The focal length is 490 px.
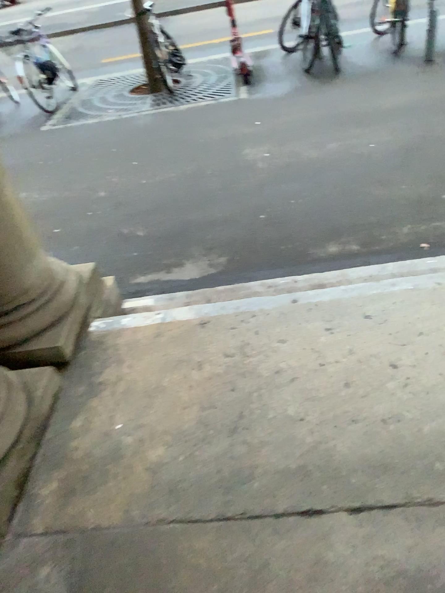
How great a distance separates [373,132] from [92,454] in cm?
333

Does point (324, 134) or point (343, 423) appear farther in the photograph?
point (324, 134)

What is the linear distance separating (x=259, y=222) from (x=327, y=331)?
4.30ft

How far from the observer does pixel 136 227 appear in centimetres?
320

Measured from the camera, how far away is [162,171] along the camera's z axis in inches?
154

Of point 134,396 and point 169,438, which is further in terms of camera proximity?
point 134,396

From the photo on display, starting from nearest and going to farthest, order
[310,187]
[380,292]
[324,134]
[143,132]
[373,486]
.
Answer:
[373,486] < [380,292] < [310,187] < [324,134] < [143,132]

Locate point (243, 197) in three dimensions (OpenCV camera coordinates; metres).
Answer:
(0.15, -0.63, 3.32)

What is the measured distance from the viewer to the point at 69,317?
206 centimetres

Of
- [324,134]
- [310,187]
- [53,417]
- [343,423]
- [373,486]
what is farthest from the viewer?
[324,134]

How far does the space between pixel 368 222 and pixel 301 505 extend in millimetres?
1857

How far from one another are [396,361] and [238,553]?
2.61ft

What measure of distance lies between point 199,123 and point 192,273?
8.78 feet

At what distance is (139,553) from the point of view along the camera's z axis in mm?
1274

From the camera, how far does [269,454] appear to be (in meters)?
1.44

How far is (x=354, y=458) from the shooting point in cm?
138

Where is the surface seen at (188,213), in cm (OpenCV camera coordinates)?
(-22, -51, 325)

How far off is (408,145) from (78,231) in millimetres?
2406

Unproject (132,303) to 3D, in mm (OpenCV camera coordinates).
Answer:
(-448, 67, 2461)

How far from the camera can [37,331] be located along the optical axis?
6.27 feet

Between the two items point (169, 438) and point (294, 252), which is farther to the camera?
point (294, 252)

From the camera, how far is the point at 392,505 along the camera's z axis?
4.13ft

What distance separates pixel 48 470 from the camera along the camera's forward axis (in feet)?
5.05
